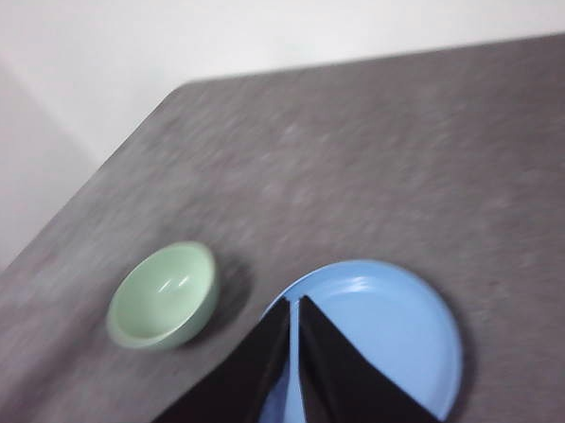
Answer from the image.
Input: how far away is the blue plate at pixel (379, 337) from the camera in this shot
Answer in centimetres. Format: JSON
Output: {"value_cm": 40.9}
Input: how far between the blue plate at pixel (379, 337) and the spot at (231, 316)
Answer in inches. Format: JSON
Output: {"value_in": 7.1}
